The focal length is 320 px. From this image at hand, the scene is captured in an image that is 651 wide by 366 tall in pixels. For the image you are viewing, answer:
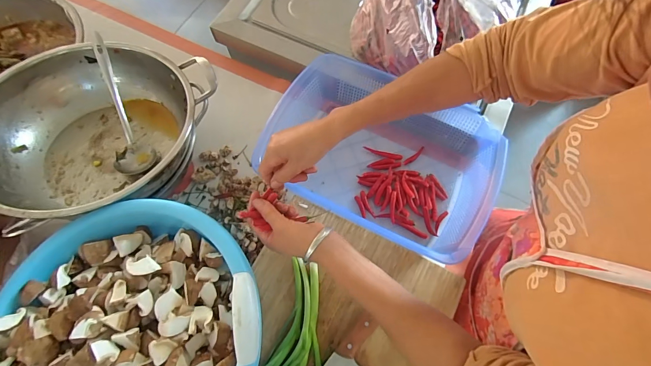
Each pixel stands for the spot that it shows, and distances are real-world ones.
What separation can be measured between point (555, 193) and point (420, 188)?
334 millimetres

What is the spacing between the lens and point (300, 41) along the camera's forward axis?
68.5 centimetres

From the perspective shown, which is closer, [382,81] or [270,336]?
[270,336]

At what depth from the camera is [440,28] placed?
22.39 inches

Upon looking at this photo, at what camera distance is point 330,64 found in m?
0.621

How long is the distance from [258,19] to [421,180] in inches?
18.89

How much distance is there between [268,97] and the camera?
715 mm

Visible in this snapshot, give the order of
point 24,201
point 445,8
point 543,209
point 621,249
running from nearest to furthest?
point 621,249 → point 543,209 → point 24,201 → point 445,8

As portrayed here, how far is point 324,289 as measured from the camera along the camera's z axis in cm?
54.1

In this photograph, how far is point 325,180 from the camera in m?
0.630

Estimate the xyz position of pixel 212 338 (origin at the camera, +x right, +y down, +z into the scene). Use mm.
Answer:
(-139, 192, 400)

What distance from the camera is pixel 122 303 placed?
0.400 meters

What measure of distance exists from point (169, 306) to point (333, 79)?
0.497 meters

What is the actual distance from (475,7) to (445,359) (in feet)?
1.723

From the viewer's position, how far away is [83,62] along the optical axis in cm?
58.0

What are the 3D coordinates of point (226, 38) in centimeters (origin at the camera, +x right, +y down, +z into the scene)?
(-21.5, -31.3, 70.3)

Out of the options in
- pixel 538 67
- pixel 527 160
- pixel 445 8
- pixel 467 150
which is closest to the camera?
pixel 538 67

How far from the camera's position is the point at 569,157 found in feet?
0.864

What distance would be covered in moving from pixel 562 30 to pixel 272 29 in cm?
54.8

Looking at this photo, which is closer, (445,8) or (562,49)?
(562,49)

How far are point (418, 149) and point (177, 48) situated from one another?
58.8cm

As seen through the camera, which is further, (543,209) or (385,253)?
(385,253)

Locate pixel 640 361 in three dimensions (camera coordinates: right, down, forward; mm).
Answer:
(162, 92, 167)
